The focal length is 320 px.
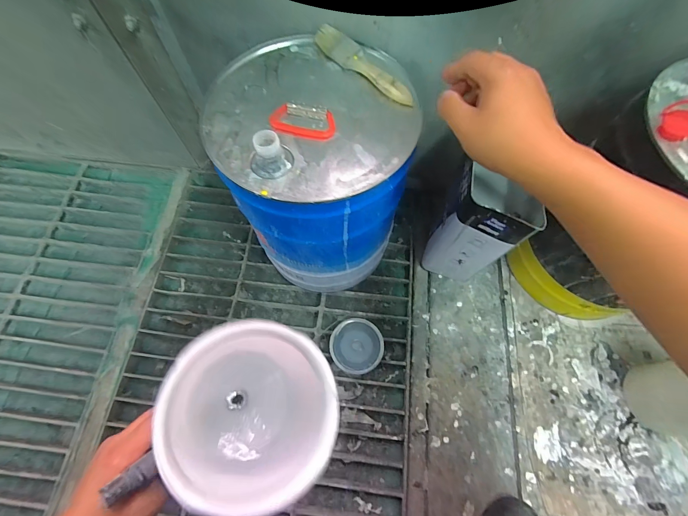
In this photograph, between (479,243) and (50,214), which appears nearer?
(479,243)

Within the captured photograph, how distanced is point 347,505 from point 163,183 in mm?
768

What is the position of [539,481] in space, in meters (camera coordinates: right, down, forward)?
(0.332, 0.380, 0.544)

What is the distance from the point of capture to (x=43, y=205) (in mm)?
764

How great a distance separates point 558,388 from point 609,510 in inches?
7.51

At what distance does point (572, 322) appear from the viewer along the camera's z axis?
25.57 inches

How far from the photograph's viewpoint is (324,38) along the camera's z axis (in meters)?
0.41

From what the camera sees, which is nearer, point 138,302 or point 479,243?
point 479,243

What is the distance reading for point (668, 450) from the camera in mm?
574

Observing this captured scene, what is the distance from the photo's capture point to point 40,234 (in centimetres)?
71.6

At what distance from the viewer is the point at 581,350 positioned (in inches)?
24.71

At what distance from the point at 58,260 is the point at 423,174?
2.720 ft

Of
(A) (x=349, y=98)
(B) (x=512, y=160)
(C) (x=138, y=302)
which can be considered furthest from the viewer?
(C) (x=138, y=302)

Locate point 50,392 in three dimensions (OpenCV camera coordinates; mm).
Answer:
(-568, 261, 620)

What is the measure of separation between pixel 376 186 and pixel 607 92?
0.40 m

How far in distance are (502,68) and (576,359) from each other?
603 millimetres

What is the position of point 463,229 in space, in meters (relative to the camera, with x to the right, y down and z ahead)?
(0.187, -0.045, 0.499)

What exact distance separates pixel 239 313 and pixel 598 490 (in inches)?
28.48

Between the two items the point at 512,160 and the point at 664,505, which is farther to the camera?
the point at 664,505

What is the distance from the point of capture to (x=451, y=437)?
22.73 inches

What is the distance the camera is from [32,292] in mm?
679

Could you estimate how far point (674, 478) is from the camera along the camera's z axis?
554 mm

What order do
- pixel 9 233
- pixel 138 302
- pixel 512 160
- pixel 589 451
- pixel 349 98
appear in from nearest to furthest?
pixel 512 160
pixel 349 98
pixel 589 451
pixel 138 302
pixel 9 233
